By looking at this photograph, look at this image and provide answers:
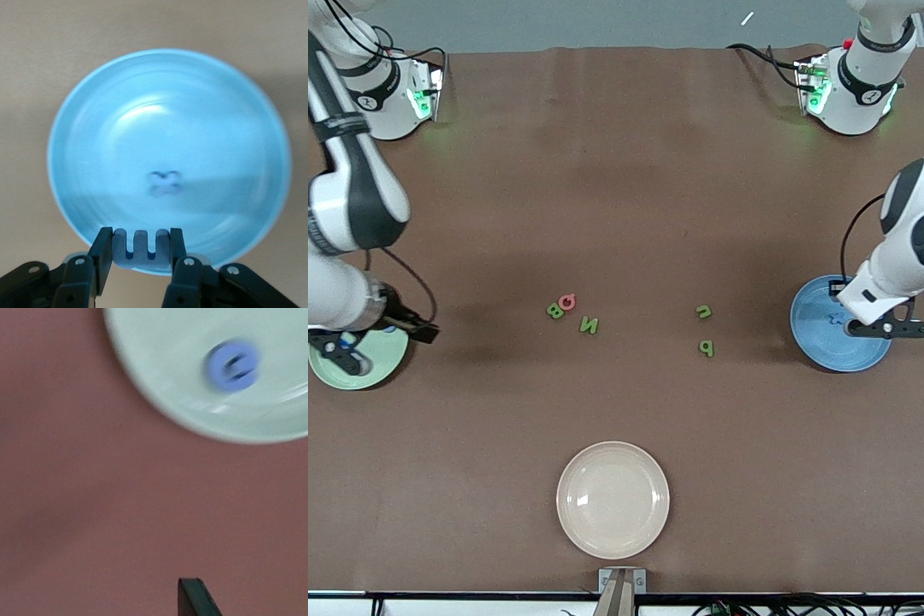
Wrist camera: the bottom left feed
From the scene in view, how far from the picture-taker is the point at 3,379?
26.7 cm

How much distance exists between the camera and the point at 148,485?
31.8 centimetres

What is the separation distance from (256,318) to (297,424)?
7.0 centimetres

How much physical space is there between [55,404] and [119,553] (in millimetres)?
120

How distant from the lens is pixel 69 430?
0.29 meters

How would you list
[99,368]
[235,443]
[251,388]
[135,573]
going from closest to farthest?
[99,368] → [251,388] → [235,443] → [135,573]

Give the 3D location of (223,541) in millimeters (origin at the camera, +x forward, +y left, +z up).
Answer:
(350, -48, -56)

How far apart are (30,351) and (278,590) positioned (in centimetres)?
25.8

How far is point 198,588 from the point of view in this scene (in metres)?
0.14

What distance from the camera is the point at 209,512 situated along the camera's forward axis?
0.34m

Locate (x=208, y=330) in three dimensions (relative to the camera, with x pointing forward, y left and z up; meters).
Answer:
(0.280, -0.032, 0.079)

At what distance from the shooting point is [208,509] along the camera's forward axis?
0.34 m

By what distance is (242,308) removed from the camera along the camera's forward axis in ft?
0.92

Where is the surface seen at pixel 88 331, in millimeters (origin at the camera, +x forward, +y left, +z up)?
(267, 38, 78)

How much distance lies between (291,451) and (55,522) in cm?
16.7

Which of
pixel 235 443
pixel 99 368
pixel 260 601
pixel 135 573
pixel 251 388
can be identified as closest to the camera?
pixel 99 368

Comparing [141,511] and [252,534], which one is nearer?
[141,511]

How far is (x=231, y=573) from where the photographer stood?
0.36 metres

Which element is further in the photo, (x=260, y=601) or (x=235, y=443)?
(x=260, y=601)

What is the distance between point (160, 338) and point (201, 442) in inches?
3.04

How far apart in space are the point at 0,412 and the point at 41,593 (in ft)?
0.46

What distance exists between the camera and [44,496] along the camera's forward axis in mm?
305

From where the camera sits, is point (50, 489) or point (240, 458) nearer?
point (50, 489)
